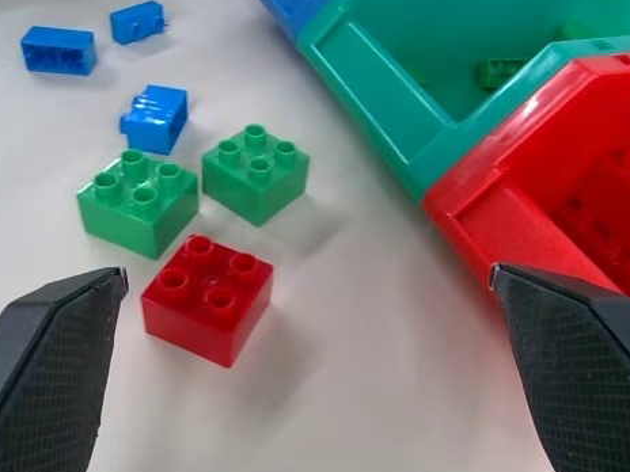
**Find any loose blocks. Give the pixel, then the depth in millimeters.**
[208, 297], 158 mm

